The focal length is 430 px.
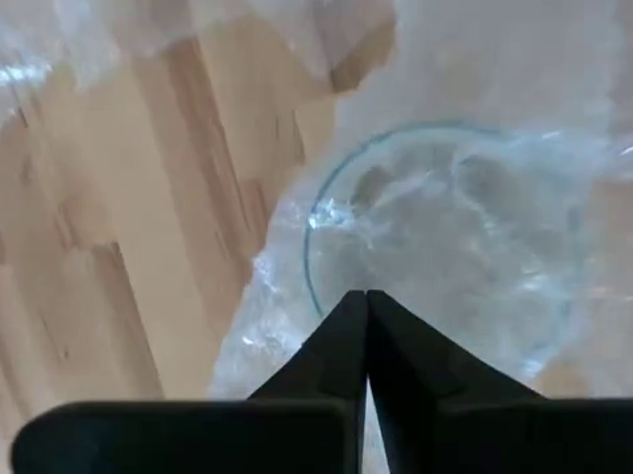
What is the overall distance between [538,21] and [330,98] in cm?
11.1

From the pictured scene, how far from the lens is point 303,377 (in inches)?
2.45

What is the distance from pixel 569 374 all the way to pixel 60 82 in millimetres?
346

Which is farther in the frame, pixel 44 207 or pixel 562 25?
pixel 44 207

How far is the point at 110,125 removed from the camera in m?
0.27

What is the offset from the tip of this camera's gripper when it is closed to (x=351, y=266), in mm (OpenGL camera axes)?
(6, 2, -137)

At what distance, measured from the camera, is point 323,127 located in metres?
0.24

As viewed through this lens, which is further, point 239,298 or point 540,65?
point 239,298

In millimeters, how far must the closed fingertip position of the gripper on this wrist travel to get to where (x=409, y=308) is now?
140

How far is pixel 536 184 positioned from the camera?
21.8 centimetres

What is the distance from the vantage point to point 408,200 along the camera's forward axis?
0.23 metres

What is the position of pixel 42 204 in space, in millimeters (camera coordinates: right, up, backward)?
(-180, 21, -285)

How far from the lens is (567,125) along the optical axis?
0.21 m

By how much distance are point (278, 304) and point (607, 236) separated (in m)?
0.18

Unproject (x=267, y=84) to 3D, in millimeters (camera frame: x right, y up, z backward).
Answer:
(-28, 86, -241)

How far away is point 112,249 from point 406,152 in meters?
0.19

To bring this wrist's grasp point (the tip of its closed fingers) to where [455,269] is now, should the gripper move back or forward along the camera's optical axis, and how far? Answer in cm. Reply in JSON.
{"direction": "forward", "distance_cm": 12.4}

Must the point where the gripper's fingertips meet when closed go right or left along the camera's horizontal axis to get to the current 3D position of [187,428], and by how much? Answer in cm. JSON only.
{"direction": "left", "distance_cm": 2.4}

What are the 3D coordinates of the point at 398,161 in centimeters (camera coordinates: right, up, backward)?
(4.5, 4.1, -23.1)

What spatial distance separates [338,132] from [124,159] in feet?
0.44

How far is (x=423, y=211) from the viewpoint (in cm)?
23.2

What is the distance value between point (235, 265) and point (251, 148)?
0.231 feet

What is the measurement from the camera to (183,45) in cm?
24.8

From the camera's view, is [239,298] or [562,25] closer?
[562,25]

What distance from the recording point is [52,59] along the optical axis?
10.57 inches
